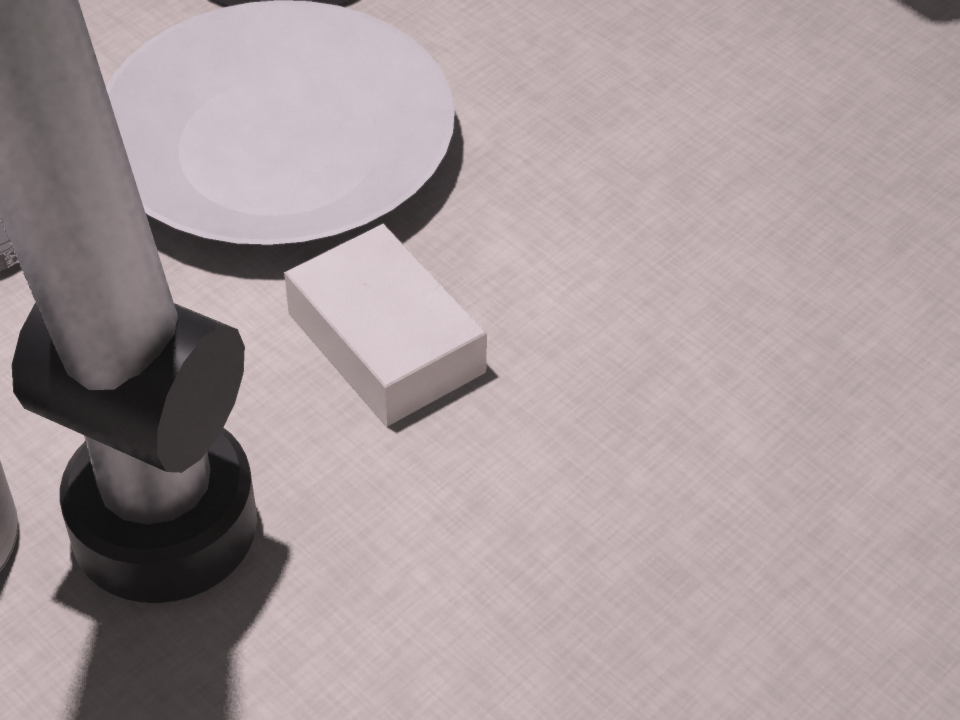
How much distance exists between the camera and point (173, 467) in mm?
620

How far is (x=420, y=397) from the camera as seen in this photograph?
0.742m

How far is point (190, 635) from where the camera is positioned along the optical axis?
677 mm

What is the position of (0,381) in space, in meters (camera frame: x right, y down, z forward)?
(-0.204, 0.009, 0.755)

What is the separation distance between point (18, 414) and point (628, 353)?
10.27 inches

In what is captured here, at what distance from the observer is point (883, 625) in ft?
2.241

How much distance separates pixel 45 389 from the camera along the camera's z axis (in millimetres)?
613

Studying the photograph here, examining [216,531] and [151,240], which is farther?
[216,531]

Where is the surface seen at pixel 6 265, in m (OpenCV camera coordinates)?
(-0.210, -0.042, 0.788)

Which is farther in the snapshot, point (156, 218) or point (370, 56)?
point (370, 56)

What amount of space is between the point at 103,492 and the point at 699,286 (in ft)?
0.937

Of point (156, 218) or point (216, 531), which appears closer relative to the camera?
point (216, 531)

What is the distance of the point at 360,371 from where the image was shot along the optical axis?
73.8 cm

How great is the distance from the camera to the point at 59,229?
1.738ft

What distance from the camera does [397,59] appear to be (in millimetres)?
865

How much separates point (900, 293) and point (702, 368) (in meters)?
0.103

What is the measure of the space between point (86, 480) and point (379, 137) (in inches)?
9.84

